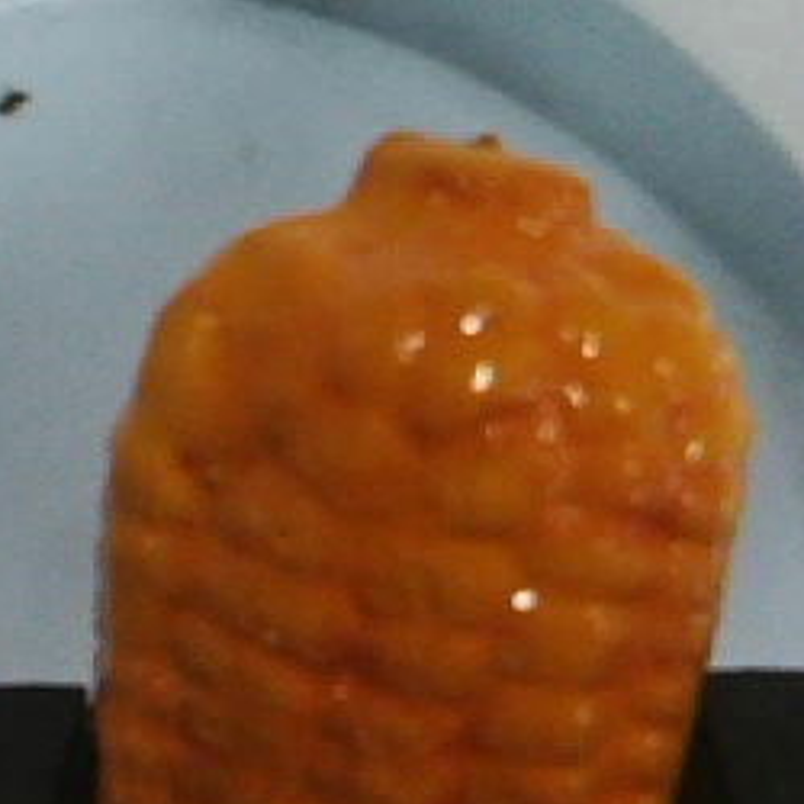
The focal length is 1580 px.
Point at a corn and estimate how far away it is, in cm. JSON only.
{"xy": [426, 480], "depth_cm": 9.8}
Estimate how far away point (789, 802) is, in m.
0.101
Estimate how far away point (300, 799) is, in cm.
10.0
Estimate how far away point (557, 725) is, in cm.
10.0
